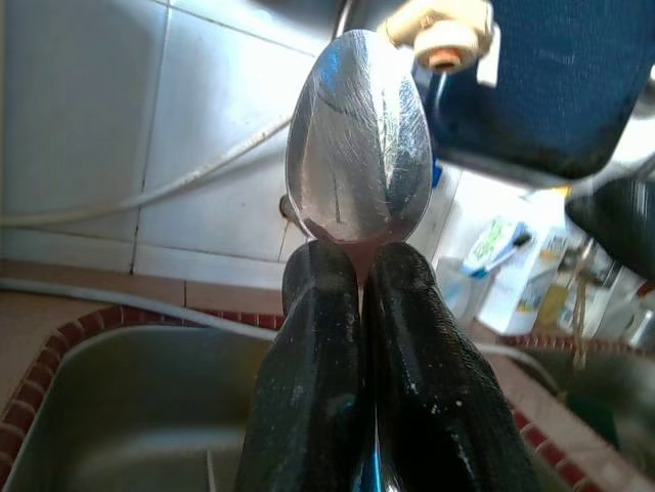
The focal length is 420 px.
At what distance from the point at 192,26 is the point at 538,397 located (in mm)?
534

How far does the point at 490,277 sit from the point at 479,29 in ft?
1.31

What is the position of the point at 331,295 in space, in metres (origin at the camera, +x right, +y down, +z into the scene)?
(0.001, 0.009, 0.072)

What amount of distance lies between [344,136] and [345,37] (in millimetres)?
28

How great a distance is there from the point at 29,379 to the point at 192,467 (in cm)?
20.3

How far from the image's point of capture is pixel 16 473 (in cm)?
24.4

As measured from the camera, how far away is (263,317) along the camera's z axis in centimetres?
45.6

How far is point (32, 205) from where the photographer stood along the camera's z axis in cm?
40.4

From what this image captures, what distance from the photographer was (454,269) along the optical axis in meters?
0.55

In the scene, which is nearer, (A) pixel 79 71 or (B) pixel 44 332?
(B) pixel 44 332

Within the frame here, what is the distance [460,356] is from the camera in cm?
6.1

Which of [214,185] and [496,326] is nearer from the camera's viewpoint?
[214,185]

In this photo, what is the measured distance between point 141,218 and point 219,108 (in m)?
0.14

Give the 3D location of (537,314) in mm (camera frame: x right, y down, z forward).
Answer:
(325, 103, 624)

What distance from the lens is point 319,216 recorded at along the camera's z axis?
0.12 meters

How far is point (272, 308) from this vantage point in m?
0.48

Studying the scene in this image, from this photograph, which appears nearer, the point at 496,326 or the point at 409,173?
the point at 409,173

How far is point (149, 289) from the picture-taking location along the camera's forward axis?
17.40 inches

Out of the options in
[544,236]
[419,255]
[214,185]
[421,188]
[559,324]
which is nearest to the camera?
[419,255]

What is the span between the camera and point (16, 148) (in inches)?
15.14

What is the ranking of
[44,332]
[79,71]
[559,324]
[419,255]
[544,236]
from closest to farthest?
[419,255], [44,332], [79,71], [544,236], [559,324]

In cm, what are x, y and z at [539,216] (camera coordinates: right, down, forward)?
(28.7, -4.1, 54.5)

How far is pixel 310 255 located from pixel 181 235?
40.7 centimetres
